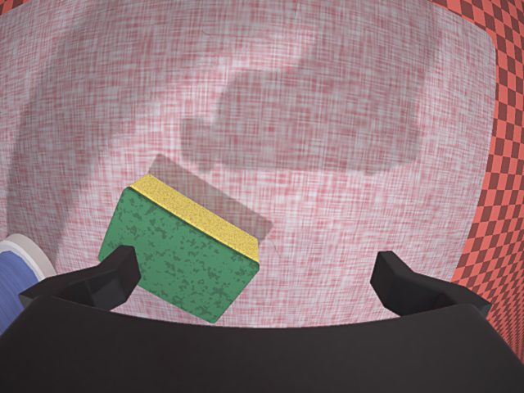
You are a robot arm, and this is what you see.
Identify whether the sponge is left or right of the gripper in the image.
I'm going with left.
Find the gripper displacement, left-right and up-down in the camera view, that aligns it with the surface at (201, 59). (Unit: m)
0.036 m left and 0.099 m up should do it.
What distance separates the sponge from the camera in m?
That's 0.146 m.
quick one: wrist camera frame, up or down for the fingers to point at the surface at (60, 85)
It has to go up to point at the surface at (60, 85).
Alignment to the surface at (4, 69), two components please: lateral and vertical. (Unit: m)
Go 0.234 m left and 0.131 m up.
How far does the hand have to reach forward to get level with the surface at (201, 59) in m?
0.083 m more.
